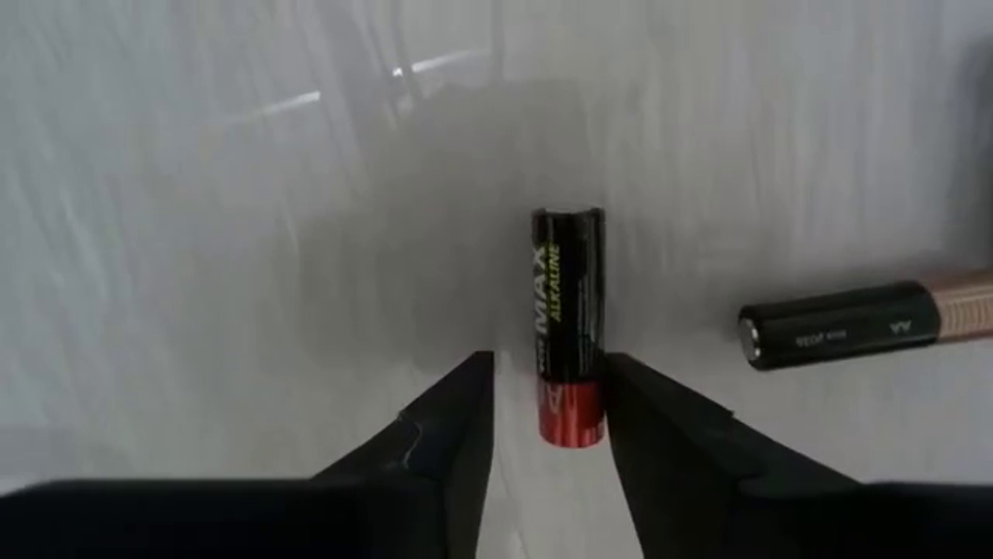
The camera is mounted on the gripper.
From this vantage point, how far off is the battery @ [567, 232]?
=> 90 mm
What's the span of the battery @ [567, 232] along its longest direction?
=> 45 mm
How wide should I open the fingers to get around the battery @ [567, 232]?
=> 13 mm
